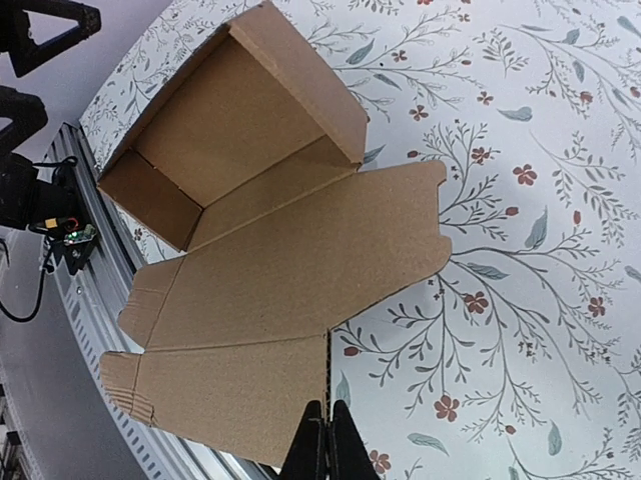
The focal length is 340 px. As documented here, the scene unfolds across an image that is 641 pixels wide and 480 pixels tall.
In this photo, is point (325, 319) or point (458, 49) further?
point (458, 49)

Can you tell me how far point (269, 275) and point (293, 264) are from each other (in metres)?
0.01

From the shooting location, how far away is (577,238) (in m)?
0.19

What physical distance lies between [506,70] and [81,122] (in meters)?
0.60

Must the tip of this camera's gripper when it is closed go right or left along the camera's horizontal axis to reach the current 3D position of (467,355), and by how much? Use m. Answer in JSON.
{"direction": "right", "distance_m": 0.094}

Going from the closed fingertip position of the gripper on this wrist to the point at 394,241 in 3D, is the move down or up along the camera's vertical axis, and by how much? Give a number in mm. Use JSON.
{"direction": "up", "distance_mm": 51}

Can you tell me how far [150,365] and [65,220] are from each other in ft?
0.98

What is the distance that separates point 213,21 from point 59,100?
33.1 cm

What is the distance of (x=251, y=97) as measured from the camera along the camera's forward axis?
193 millimetres

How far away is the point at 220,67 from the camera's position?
0.587 feet

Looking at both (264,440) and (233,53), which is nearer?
(264,440)

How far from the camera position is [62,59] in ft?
1.28

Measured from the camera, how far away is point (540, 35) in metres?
0.22

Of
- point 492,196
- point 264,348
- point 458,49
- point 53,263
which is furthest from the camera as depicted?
point 53,263

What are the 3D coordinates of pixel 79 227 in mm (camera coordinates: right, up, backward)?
(-308, 13, -360)

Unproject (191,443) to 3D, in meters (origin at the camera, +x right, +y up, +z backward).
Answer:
(-0.119, -0.189, -0.258)

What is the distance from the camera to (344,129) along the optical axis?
15.4 centimetres

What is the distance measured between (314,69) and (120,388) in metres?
0.24

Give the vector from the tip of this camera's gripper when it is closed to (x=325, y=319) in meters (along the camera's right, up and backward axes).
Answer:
(0.000, 0.023, -0.030)

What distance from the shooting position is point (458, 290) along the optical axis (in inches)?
8.36

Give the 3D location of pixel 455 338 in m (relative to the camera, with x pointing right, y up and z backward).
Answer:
(0.088, -0.066, -0.206)

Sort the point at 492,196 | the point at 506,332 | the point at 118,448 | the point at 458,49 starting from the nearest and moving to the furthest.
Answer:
the point at 506,332 < the point at 492,196 < the point at 458,49 < the point at 118,448

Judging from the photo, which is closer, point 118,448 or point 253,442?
point 253,442

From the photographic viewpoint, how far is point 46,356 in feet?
1.23

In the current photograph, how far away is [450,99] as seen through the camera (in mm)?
238

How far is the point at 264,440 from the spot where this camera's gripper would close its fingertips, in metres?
0.04

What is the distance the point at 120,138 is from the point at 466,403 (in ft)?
1.56
